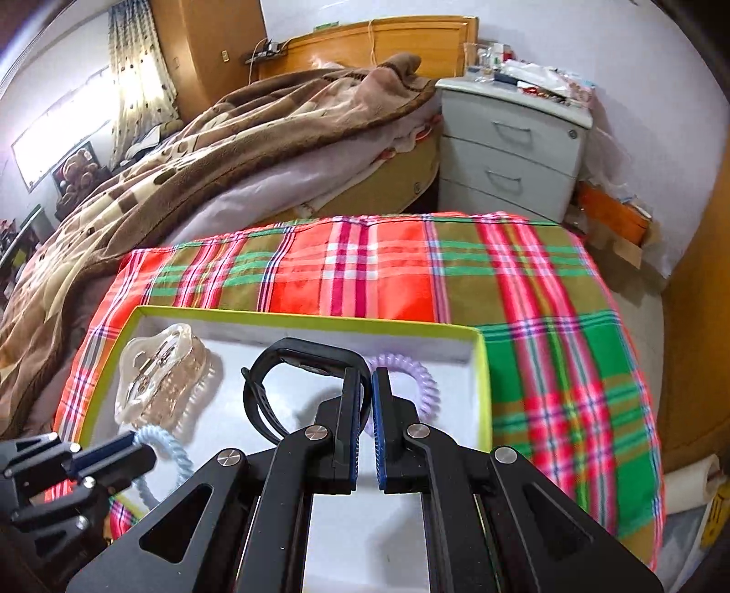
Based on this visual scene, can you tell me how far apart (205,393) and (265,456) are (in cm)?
13.4

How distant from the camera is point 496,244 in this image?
23.0 centimetres

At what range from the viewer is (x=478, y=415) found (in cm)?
12.6

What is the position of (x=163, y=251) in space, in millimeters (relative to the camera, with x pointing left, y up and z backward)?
(257, 71, -289)

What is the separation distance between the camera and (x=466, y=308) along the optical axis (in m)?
0.193

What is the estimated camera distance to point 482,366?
13.4cm

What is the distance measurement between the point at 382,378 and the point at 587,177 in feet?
3.231

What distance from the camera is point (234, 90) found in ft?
4.217

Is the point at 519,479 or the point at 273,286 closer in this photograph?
the point at 519,479

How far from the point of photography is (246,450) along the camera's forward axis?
0.479 feet

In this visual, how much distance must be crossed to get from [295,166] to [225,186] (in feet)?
0.442

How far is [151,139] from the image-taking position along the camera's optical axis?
4.639 feet

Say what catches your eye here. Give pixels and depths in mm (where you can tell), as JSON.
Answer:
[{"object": "lilac coil hair tie", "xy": [411, 379]}, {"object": "plaid cloth", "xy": [548, 297], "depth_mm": 189}, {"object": "black wristband", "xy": [283, 356], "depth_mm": 134}]

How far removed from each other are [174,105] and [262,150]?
2178 millimetres

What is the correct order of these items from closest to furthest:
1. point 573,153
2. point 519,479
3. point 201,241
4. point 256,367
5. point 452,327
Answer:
1. point 519,479
2. point 256,367
3. point 452,327
4. point 201,241
5. point 573,153

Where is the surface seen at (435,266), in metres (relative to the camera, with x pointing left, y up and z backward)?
(-0.057, 0.031, -0.215)

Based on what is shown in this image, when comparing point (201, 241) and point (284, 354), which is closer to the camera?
point (284, 354)

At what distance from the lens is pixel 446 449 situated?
70 millimetres
